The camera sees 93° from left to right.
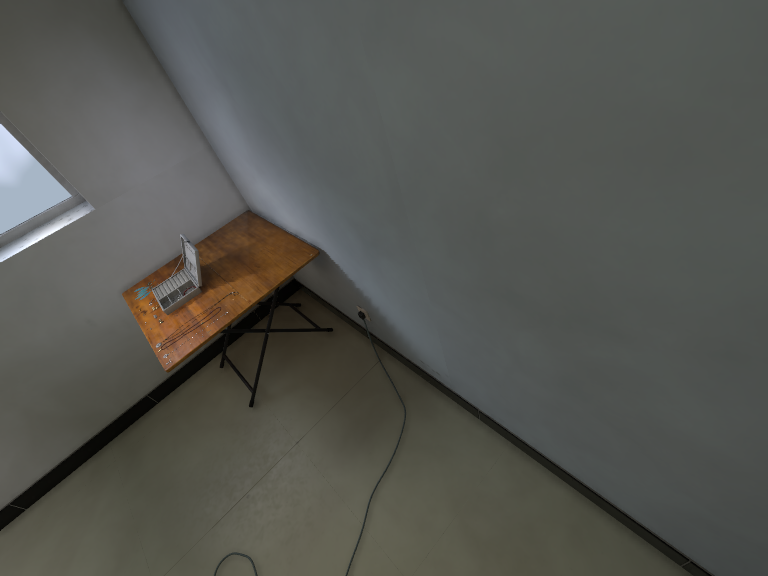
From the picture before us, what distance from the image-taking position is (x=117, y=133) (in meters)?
1.732

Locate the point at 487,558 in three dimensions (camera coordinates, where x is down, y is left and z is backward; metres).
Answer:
(1.010, -0.386, -1.370)

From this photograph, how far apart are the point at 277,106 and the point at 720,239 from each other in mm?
1181

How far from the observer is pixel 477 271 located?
986 millimetres

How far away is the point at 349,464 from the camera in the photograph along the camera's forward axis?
1.745 m

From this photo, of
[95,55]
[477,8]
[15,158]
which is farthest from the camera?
[15,158]

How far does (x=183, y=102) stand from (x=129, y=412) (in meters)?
1.807

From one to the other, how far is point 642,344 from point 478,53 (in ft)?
2.075

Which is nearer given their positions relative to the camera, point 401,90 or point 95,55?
point 401,90

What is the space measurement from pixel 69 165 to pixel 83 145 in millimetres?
110

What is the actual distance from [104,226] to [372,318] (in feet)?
4.665

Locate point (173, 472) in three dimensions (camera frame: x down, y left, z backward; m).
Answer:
(0.984, 1.123, -1.958)

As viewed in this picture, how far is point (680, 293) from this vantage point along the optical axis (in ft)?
2.004

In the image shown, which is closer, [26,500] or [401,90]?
[401,90]

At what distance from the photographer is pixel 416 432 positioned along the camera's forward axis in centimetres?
176.7

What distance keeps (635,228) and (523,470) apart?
129.0 cm

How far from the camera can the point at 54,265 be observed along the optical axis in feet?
5.780

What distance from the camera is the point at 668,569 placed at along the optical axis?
1.227 meters

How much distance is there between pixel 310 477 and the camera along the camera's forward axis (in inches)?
68.90

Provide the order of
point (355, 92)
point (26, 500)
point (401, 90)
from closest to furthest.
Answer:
point (401, 90) < point (355, 92) < point (26, 500)

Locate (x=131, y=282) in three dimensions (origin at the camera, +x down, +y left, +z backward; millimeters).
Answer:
(-30, 1380, -2006)

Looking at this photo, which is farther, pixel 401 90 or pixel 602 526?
pixel 602 526

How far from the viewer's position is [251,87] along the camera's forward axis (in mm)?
1235
